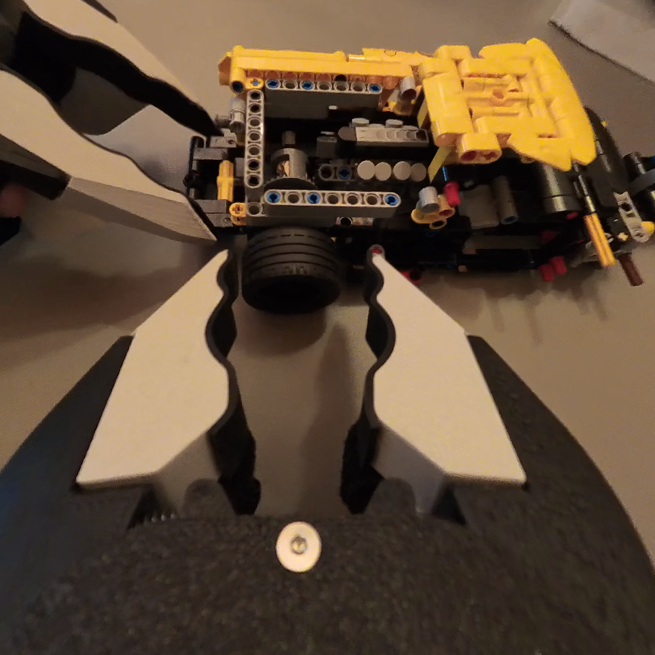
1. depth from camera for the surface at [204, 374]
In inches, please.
About 3.2 in.
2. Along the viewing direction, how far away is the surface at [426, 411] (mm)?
About 76 mm.
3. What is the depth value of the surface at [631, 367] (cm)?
About 18.8 cm.
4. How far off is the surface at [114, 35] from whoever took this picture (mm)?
About 141 mm.
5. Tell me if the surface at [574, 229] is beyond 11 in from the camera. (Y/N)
N.
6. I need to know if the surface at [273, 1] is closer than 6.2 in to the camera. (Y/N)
N.
